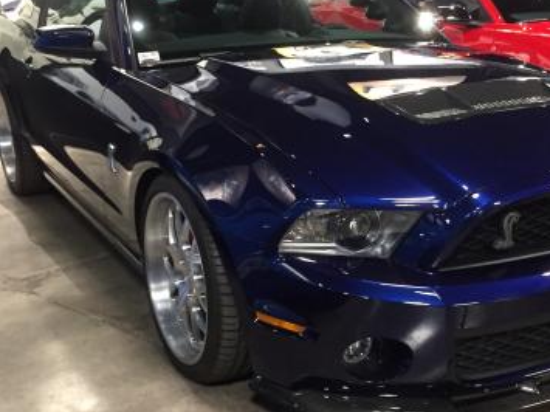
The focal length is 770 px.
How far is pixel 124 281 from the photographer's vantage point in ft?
10.6

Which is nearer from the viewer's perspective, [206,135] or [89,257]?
[206,135]

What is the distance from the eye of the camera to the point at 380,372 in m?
1.88

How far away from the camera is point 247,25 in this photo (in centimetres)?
298

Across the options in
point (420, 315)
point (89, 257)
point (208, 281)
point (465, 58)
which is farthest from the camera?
point (89, 257)

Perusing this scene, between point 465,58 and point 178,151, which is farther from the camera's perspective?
point 465,58

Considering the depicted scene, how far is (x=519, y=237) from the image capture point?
1.86 metres

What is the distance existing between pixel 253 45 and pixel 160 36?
33cm

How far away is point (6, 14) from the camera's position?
4555 mm

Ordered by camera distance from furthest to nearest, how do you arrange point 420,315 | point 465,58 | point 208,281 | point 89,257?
point 89,257 > point 465,58 > point 208,281 > point 420,315

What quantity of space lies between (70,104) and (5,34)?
1.47m

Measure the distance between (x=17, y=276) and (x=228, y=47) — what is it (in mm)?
1392

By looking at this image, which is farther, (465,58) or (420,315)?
(465,58)

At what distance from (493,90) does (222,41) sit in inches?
42.1

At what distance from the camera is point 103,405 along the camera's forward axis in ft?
7.61

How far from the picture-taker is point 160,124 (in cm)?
235

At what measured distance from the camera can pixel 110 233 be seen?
3.05 m

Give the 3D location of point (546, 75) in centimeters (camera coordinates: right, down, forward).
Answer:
(89, -43, 249)

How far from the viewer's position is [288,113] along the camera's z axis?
2.10m

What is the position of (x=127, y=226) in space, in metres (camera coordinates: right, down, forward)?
(-0.50, 0.07, 2.71)

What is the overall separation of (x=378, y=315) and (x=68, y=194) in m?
2.14

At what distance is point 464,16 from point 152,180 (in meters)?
2.59

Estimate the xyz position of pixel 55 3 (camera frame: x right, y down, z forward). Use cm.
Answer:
(-104, -96, 384)
